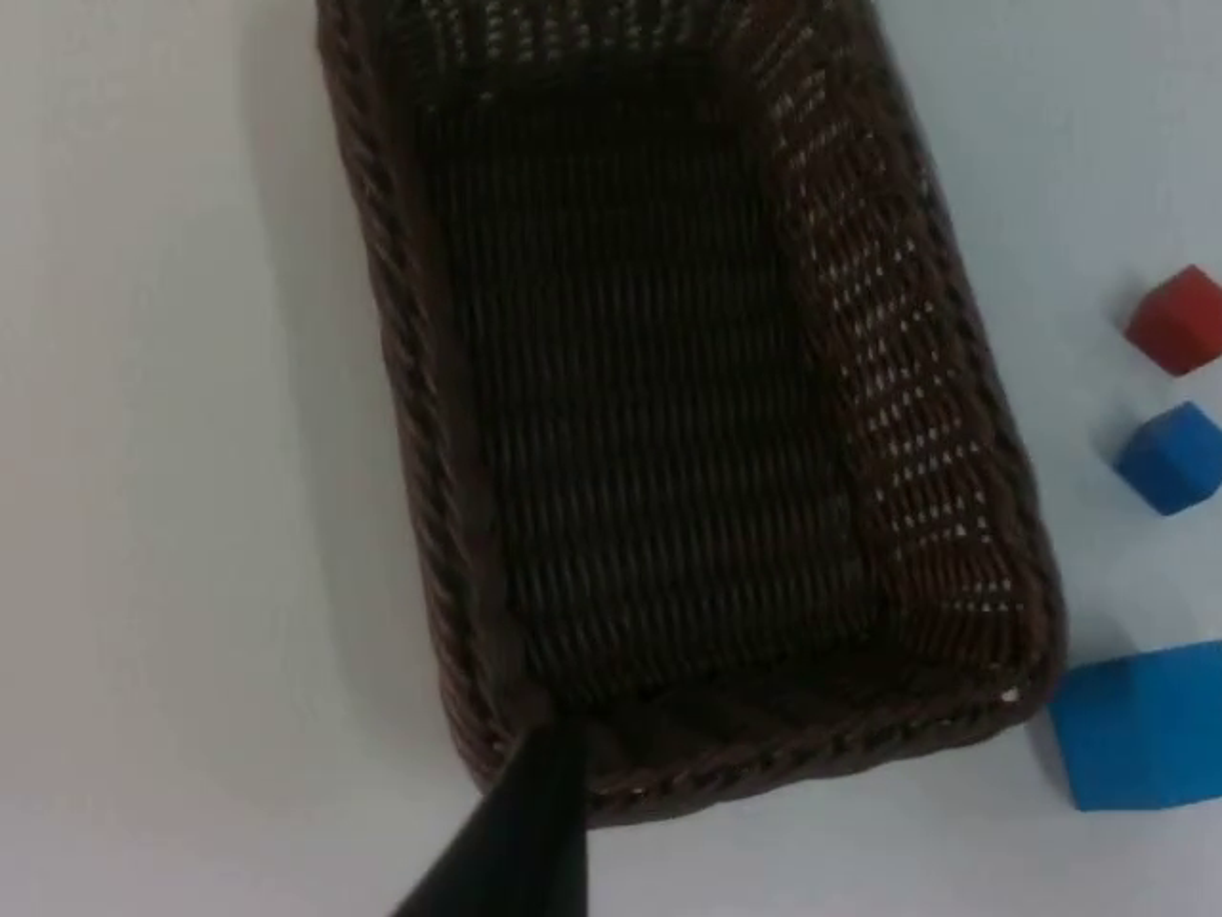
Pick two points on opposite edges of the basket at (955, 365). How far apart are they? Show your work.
True size ≈ 18.9 cm
Edges: (399, 427), (977, 316)
Apparent size = √((977 − 399)² + (427 − 316)²) = 589 px
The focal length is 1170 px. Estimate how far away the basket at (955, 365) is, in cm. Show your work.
Depth = focal length × true size / apparent size = 1170 × 18.9 / 589 = 37.5 cm
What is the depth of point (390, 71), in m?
0.402
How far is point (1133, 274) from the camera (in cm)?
50.5
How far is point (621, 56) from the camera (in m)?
0.451
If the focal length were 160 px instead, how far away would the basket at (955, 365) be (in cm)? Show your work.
Depth = focal length × true size / apparent size = 160 × 18.9 / 589 = 5.1 cm
